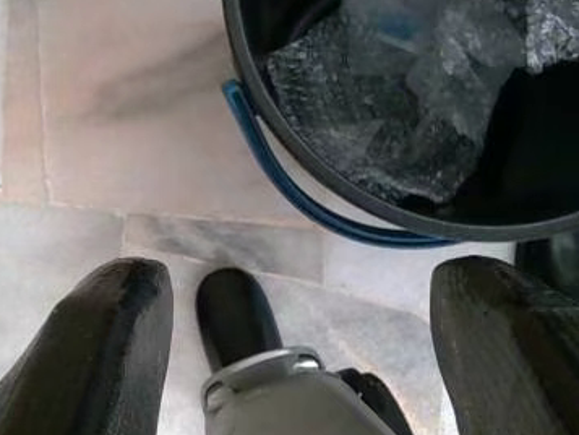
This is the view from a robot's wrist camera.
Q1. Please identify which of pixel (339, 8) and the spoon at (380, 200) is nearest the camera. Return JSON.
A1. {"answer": null}

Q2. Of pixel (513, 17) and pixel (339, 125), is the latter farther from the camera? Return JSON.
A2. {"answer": true}

